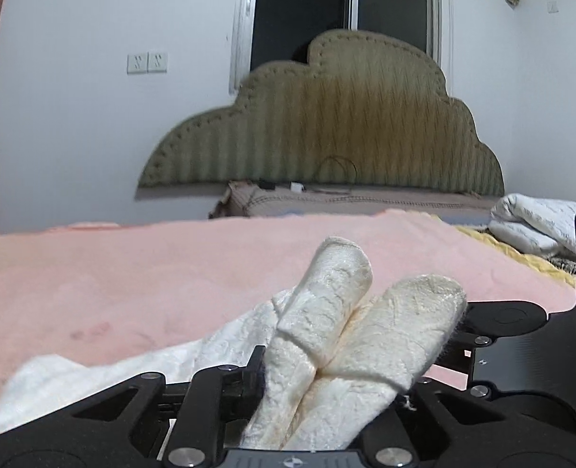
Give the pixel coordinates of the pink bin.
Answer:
Not in view
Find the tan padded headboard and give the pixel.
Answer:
column 343, row 134
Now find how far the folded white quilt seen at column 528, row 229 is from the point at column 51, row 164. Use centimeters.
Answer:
175 centimeters
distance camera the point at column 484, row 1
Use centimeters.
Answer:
157 centimeters
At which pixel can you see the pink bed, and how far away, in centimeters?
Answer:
column 106, row 295, 42 centimeters
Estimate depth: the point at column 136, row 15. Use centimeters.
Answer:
117 centimeters
